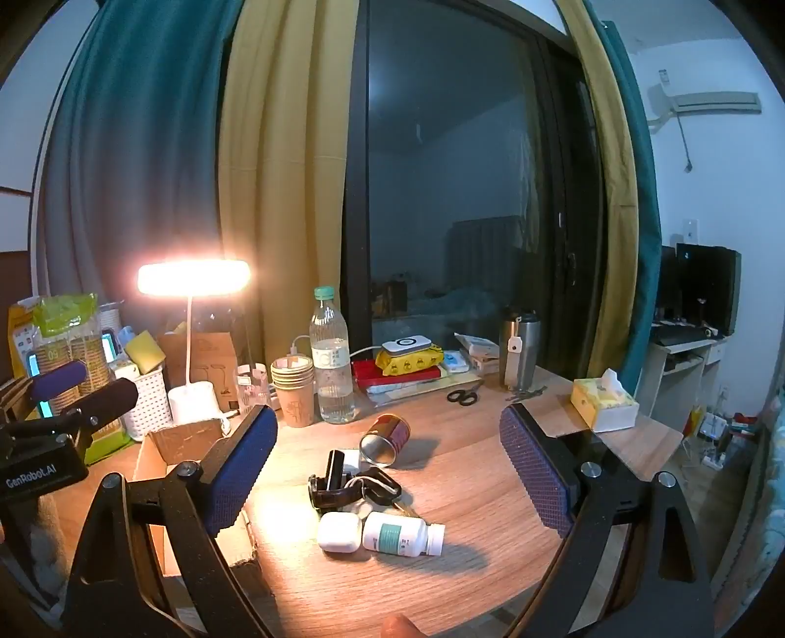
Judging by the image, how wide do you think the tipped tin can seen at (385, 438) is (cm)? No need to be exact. 5 cm
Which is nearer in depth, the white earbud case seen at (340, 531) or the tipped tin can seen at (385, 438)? the white earbud case
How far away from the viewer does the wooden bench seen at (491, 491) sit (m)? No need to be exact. 0.32 m
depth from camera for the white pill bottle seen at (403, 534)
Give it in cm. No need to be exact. 23 cm
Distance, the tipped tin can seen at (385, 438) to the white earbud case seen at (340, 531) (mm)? 148 mm
